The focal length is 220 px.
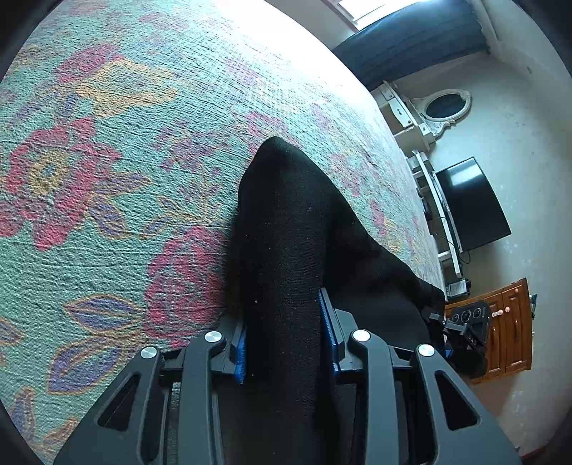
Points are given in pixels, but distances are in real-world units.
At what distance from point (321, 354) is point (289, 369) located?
1.7 cm

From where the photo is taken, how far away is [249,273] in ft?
0.32

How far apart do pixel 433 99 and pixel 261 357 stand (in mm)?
3218

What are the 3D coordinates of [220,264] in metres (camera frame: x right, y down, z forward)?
(-0.034, 0.012, 0.110)

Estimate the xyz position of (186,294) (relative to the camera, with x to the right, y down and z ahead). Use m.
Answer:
(-0.046, 0.025, 0.092)

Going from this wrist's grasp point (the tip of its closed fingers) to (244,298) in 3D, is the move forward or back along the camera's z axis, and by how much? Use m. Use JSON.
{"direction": "back", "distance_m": 0.036}

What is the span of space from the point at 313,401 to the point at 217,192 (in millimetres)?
120

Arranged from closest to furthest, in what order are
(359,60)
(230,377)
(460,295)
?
(230,377)
(460,295)
(359,60)

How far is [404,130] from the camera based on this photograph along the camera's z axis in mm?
1778

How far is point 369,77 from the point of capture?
213.2 centimetres

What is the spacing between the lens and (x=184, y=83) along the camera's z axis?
0.398 ft

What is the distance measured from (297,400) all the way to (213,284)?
6.8 centimetres

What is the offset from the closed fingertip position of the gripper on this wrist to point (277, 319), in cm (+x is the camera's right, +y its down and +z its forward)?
(-0.3, -0.3, -4.5)

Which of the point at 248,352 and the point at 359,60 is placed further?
the point at 359,60

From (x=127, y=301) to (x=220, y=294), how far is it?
4.7 centimetres

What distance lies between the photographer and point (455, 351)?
23.6cm

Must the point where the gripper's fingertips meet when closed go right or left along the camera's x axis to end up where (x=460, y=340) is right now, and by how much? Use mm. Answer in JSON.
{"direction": "right", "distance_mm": 279}

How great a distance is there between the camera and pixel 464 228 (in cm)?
131.0

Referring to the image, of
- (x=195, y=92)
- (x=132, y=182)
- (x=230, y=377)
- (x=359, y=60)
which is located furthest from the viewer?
(x=359, y=60)

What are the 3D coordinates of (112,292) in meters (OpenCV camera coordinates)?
(-0.070, 0.021, 0.067)

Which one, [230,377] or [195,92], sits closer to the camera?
[230,377]

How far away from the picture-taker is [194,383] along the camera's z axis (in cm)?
5.1

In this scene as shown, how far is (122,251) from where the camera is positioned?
0.07m

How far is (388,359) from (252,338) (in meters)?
0.05

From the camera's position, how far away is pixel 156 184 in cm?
9.4

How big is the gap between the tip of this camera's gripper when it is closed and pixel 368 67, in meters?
3.11

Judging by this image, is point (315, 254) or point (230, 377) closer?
point (230, 377)
